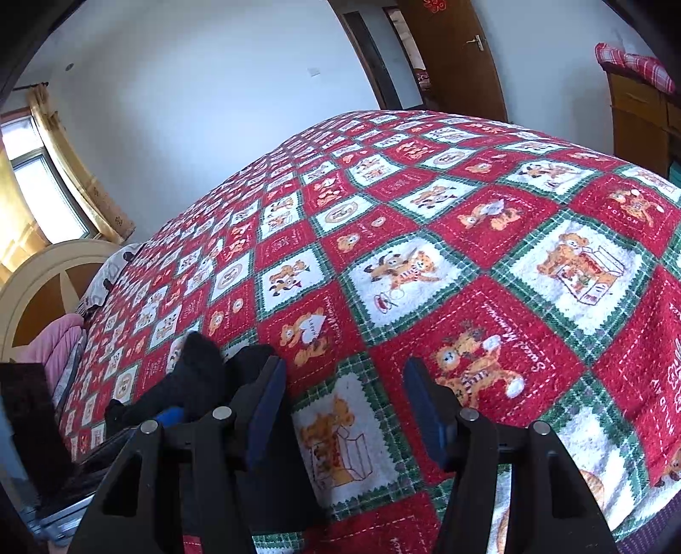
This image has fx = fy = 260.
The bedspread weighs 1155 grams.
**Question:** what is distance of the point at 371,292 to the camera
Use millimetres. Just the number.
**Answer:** 206

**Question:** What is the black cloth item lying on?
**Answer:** The patterned bedspread

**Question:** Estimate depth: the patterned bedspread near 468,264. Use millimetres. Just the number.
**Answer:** 175

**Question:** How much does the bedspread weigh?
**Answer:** The bedspread weighs 1155 grams.

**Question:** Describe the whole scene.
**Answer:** A bedroom is seen from behind a pair of black gripper fingers, with a large bed covered in a red, white and green bedspread printed with cartoon animals. A black cloth item lies near the edge of the bed, and a curved headboard stands at the left by a curtained window. In the background are pale walls, an open brown door and a wooden piece of furniture with a red plaid cloth on top.

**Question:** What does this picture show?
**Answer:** A robot gripper reaches toward a dark cloth item on a bed covered with a red, white and green patterned bedspread.

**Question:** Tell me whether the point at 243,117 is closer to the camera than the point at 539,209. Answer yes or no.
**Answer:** no

